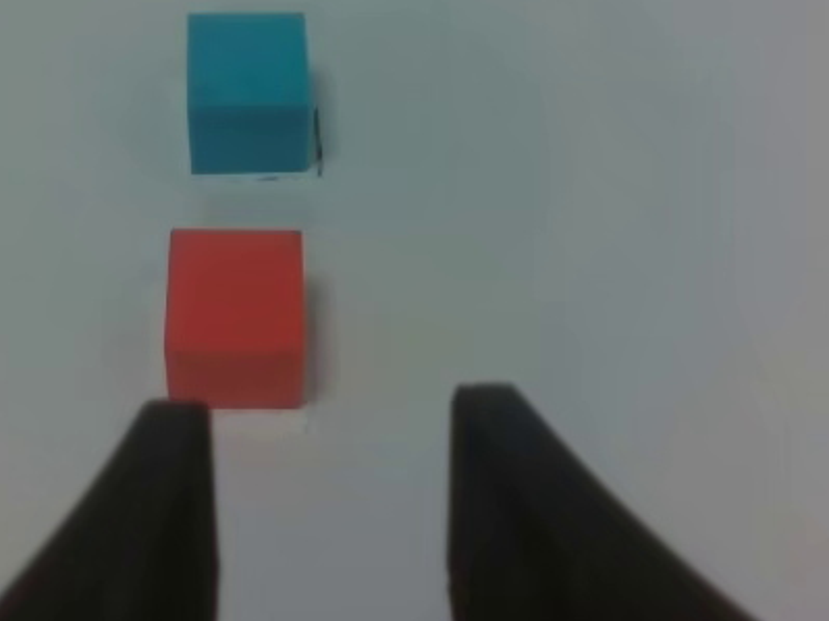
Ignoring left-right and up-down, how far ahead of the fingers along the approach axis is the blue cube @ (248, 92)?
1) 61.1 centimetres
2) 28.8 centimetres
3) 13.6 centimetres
2
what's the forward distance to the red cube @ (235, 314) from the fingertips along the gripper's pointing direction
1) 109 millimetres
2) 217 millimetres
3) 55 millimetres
2
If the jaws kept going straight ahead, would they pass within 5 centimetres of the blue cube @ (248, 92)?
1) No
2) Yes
1
